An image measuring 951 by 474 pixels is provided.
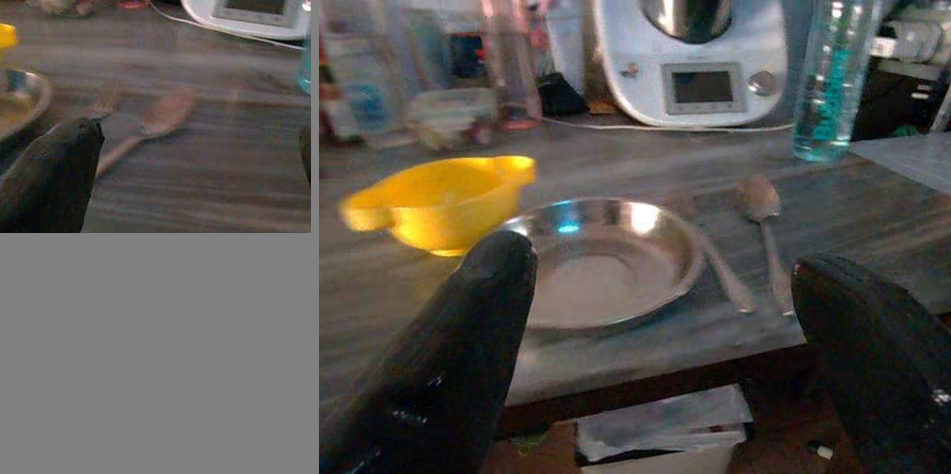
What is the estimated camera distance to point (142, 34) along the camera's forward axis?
1.684ft

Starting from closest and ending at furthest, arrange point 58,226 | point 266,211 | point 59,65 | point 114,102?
point 58,226 → point 266,211 → point 114,102 → point 59,65

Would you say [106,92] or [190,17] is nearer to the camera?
[106,92]

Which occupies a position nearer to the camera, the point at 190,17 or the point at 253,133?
the point at 253,133

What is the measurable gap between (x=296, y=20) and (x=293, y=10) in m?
0.016

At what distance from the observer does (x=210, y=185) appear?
0.224 meters

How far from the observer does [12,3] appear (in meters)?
0.706

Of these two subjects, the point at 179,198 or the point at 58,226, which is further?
the point at 179,198

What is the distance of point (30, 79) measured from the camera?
0.326 m

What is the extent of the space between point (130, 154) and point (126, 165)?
13mm

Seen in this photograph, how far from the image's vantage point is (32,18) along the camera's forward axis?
2.000ft

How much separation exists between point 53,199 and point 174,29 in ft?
1.620

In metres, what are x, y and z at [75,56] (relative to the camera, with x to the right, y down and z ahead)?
(-0.112, -0.085, 0.442)

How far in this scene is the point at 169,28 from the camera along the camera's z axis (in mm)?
533

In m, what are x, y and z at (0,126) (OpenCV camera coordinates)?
(-0.144, 0.009, 0.299)

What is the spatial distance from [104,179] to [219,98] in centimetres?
15.5

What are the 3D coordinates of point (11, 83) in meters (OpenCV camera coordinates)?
(-0.149, -0.035, 0.335)

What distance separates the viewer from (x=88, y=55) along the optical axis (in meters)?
0.444

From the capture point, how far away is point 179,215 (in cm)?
20.4

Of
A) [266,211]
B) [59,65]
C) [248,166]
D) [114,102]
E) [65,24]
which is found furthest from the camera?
[65,24]

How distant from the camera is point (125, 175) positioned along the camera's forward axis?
0.785ft

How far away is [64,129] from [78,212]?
0.023 m

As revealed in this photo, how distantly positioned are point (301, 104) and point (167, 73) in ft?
0.533
